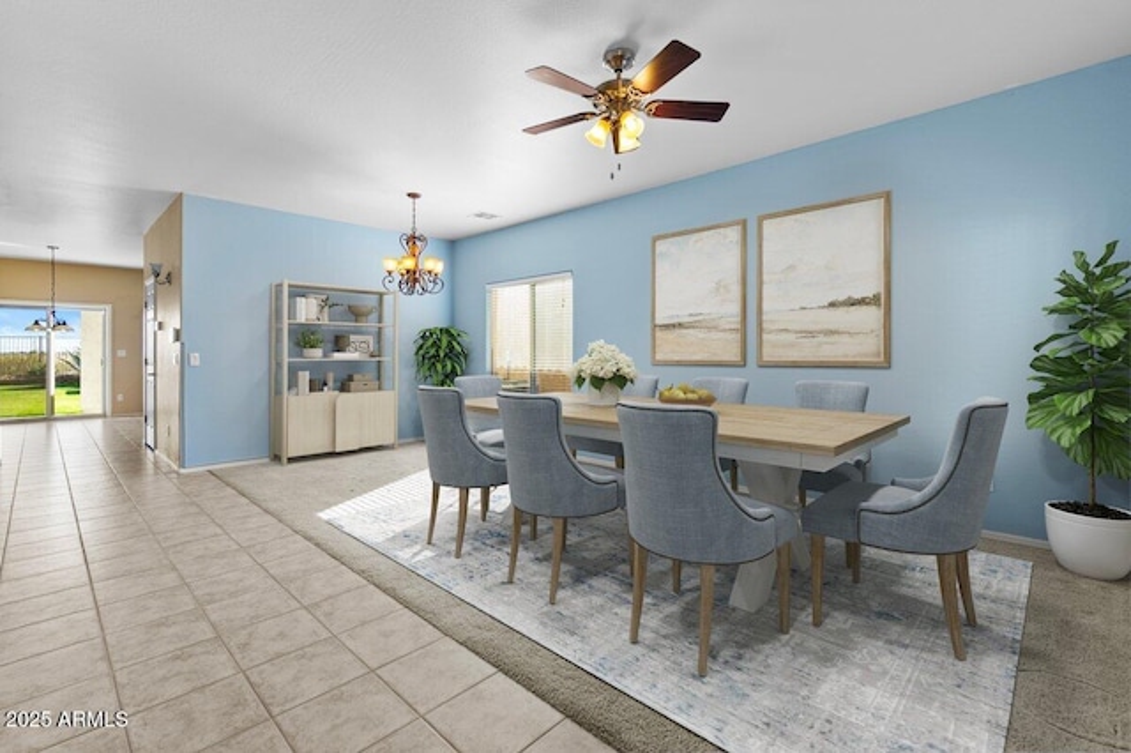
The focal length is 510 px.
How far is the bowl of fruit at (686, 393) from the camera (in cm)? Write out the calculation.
Edge pixels: (657, 395), (716, 398)
Real span ≈ 32.6 cm
Span in the image = √((716 − 657)² + (398 − 395)²) = 59 px
Depth = focal length × real span ÷ span in the image = 510 × 32.6 ÷ 59 = 281.8 cm
